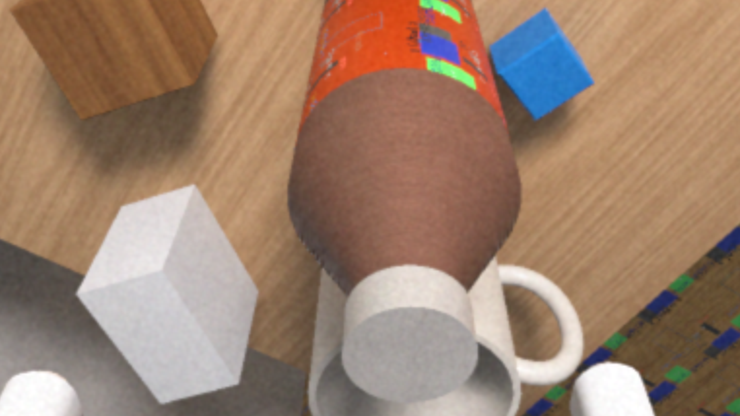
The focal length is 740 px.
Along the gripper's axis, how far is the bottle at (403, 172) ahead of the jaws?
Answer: about 81 mm
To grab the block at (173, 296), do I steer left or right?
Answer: left
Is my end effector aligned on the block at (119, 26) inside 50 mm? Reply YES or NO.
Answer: NO
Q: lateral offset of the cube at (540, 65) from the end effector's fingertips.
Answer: right by 71 mm
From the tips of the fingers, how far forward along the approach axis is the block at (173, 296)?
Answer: about 163 mm
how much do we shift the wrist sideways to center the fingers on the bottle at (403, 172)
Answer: right by 12 mm
